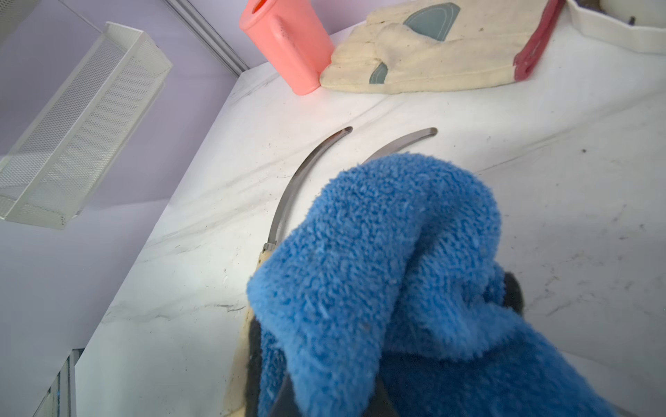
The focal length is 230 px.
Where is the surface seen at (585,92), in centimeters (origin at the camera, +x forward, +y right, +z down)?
(16.1, 17.9, -7.2)

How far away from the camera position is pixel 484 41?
211mm

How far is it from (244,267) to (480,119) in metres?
0.29

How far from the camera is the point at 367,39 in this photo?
0.31m

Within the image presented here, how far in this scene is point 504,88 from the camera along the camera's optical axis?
0.641 feet

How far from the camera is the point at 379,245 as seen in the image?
0.218 feet

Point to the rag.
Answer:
[389,253]

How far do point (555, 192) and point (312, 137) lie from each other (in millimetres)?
255

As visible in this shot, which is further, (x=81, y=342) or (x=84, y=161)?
(x=81, y=342)

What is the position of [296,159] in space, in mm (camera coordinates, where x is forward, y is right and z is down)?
(322, -44, -57)

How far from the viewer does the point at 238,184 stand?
1.269 feet

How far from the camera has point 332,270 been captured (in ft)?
0.21

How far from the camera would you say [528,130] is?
6.76 inches

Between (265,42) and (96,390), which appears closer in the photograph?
(265,42)

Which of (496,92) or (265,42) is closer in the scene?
(496,92)

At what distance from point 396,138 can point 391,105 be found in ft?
0.15

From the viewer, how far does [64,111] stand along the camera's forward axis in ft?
1.37

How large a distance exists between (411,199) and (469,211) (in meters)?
0.03
